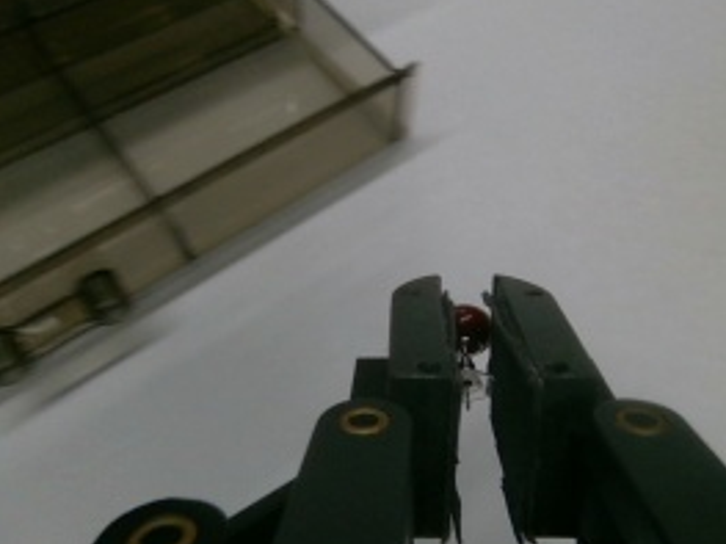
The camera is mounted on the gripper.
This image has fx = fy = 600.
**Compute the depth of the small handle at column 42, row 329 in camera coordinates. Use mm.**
I'd say 144 mm.

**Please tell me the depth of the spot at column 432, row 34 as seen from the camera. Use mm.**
Around 222 mm.

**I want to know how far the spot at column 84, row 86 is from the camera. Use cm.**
The camera is 19.6 cm from the spot at column 84, row 86.

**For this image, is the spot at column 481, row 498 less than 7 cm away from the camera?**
No.

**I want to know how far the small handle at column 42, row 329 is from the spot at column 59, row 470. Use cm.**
Around 3.3 cm.

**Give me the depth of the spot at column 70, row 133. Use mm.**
It's 193 mm away.

